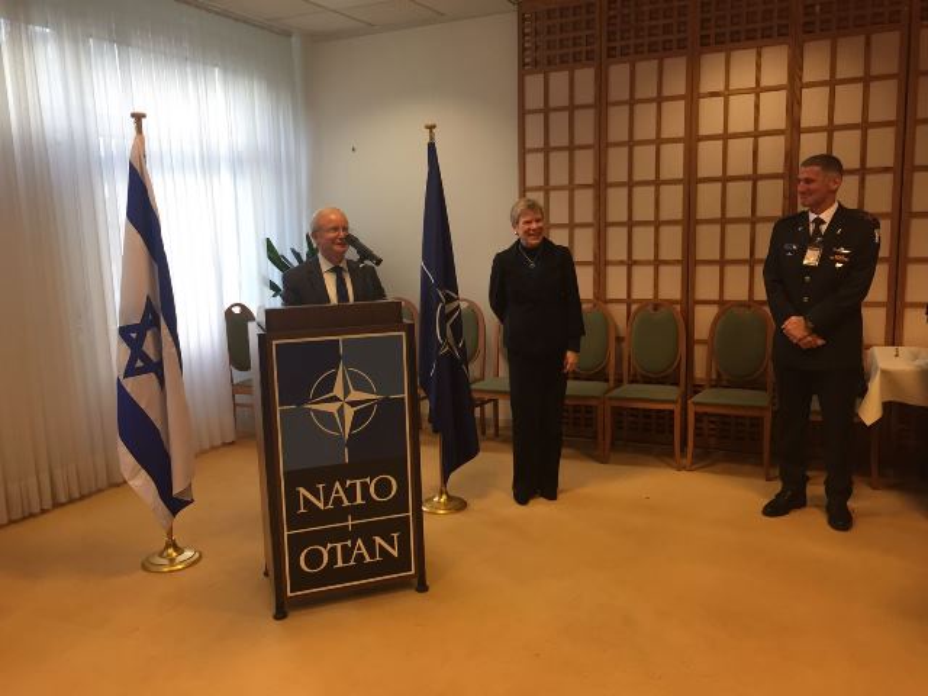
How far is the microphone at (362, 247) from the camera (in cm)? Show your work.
Opposite edges: (346, 235), (380, 265)
Real span across the view ≈ 32.5 cm
Span in pixels = √((380 − 346)² + (265 − 235)²) = 45 px
Focal length ≈ 810 px
Distance from the camera = focal length × real span ÷ span in pixels = 810 × 32.5 ÷ 45 = 585.0 cm
